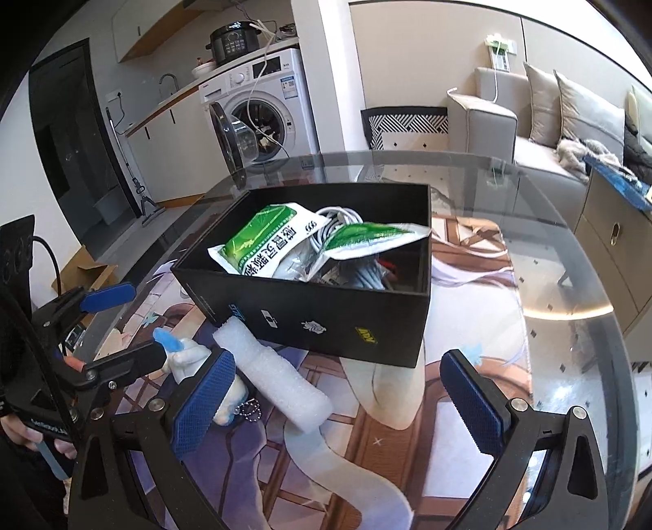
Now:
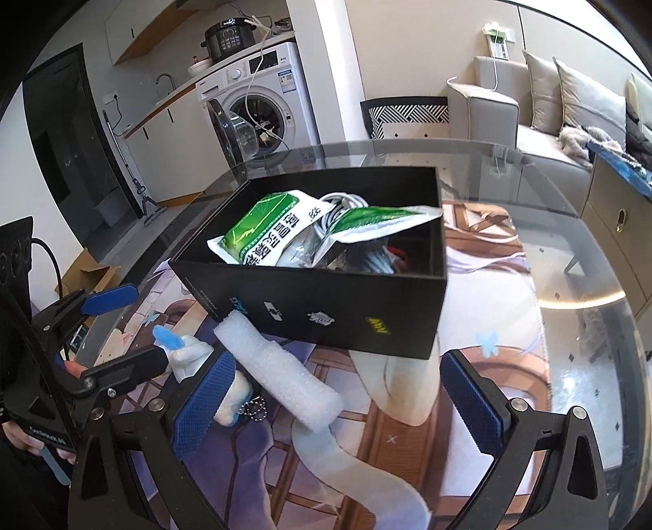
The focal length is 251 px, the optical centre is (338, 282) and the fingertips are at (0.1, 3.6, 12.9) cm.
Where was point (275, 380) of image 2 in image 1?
[271, 383]
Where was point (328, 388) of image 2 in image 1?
[319, 392]
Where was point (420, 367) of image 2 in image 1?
[407, 375]
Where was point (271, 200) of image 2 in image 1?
[270, 212]
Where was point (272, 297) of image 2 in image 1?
[269, 306]
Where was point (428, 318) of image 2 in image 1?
[414, 330]
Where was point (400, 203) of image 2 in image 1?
[393, 219]
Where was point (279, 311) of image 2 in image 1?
[275, 319]
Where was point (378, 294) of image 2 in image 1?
[368, 307]
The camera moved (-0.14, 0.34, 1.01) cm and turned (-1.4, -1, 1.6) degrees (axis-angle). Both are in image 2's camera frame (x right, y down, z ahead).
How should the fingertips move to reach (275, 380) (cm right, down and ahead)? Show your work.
In image 1: (271, 383)
Lens distortion: small
Corrected for the turn = (271, 383) rotated by (1.4, 1, -1.6) degrees = (279, 377)
Parallax in x = 279 - 275 = 4 px, too small to triangulate
Estimated depth: about 12.0 cm
Right of the camera: about -3.2 cm
Down from the camera: about 5.0 cm
Offset = (right, down, depth) - fingertips = (-3.2, 5.0, 12.0) - (0.1, 3.6, 12.9) = (-3.3, 1.4, -0.9) cm
Would the fingertips close on that exact spot? maybe
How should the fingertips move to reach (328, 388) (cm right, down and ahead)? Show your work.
In image 1: (319, 392)
Lens distortion: small
Corrected for the turn = (319, 392) rotated by (1.4, 1, -1.6) degrees = (327, 385)
Parallax in y = 385 - 388 = -3 px, too small to triangulate
Estimated depth: about 11.7 cm
Right of the camera: about -0.5 cm
Down from the camera: about 5.3 cm
Offset = (right, down, depth) - fingertips = (-0.5, 5.3, 11.7) - (0.1, 3.6, 12.9) = (-0.6, 1.7, -1.2) cm
Would the fingertips close on that exact spot? maybe
